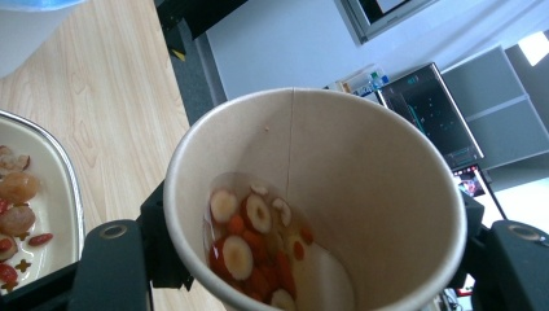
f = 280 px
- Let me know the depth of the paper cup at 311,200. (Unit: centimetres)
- The depth is 12.8 centimeters.
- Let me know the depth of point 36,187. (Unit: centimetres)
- The depth is 17.9 centimeters.
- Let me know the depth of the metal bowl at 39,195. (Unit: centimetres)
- The depth is 18.6 centimeters.
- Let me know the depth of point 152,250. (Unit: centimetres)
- The depth is 7.2 centimeters.
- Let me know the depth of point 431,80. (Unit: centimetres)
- The depth is 158.8 centimeters.
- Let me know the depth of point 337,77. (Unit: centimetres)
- The depth is 143.7 centimeters.
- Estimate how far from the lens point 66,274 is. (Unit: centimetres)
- The camera is 6.3 centimeters from point 66,274.
